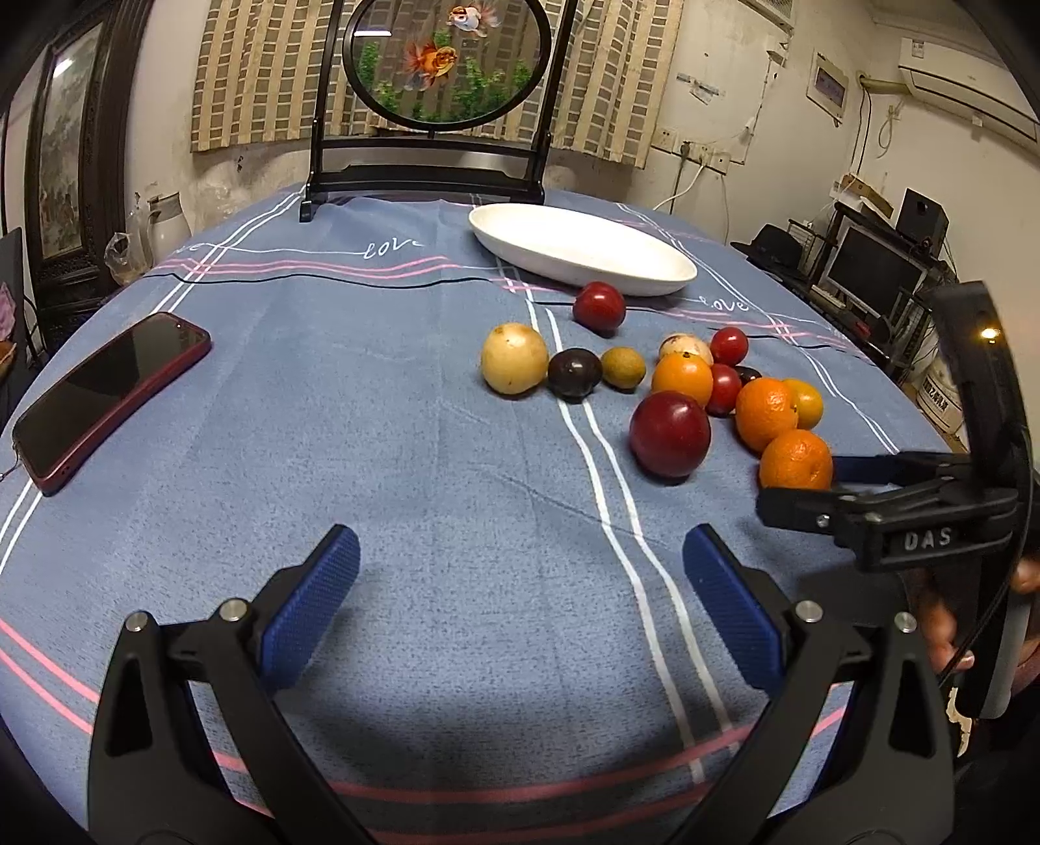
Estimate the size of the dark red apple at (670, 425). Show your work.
True size ≈ 4.0 cm
Opposite edges: (670, 391), (670, 478)
Apparent size = 478 − 391 = 87 px
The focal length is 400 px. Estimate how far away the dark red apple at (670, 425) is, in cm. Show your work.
Depth = focal length × true size ÷ apparent size = 400 × 4.0 ÷ 87 = 18.4 cm
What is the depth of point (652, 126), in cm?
91.7
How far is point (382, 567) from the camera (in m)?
0.12
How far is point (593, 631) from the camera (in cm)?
11.5
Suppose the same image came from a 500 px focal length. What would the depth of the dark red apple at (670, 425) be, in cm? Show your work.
Depth = focal length × true size ÷ apparent size = 500 × 4.0 ÷ 87 = 23.0 cm
